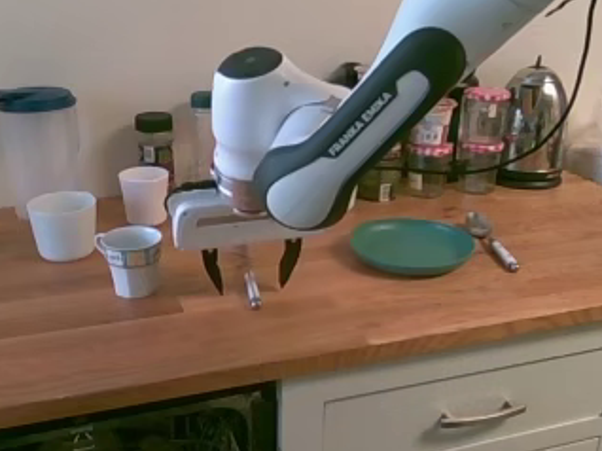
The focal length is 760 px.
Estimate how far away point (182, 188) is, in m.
0.898
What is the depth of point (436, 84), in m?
0.644
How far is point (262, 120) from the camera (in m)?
0.800
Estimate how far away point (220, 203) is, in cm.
90.8
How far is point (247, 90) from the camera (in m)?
0.778
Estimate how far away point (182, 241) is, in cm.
94.0
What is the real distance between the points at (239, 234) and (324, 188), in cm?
23.9
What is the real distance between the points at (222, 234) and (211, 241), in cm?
1.8
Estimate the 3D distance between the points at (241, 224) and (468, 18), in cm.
39.6
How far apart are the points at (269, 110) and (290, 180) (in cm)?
10.7
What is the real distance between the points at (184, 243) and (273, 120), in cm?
21.5
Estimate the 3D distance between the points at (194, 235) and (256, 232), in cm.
7.8
